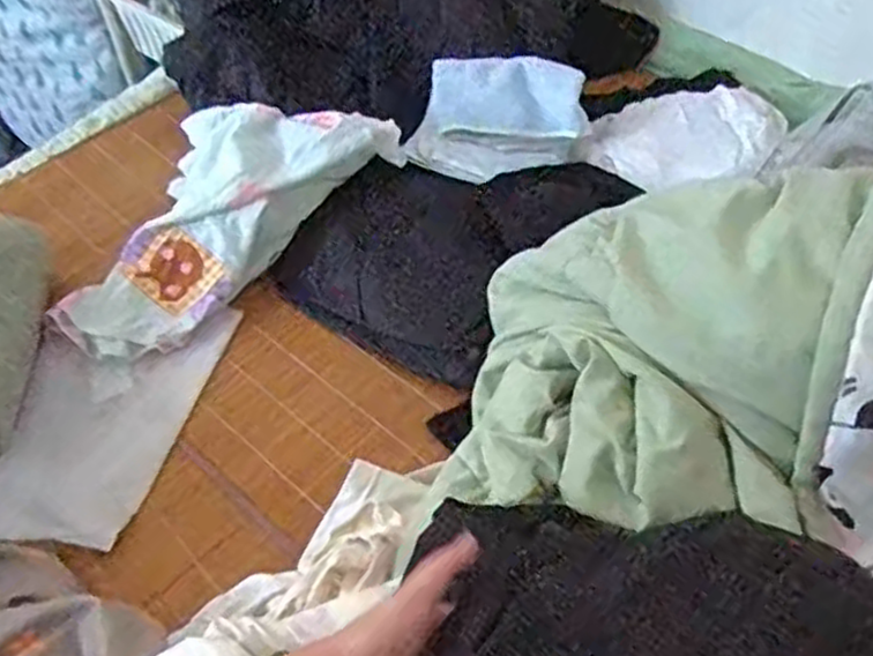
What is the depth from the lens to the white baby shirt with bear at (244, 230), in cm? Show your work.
Edges: (95, 377), (398, 128)
Actual size parallel to the image plane ~ 43.4 cm
Size in the image = sqrt((398 - 95)**2 + (377 - 128)**2) = 392 px
Focal length ~ 830 px
Depth = focal length * actual size / size in the image = 830 * 43.4 / 392 = 91.9 cm
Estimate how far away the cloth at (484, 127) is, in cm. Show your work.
Edges: (416, 130), (588, 129)
Actual size parallel to the image plane ~ 20.0 cm
Size in the image = sqrt((588 - 416)**2 + (130 - 129)**2) = 172 px
Depth = focal length * actual size / size in the image = 830 * 20.0 / 172 = 96.5 cm
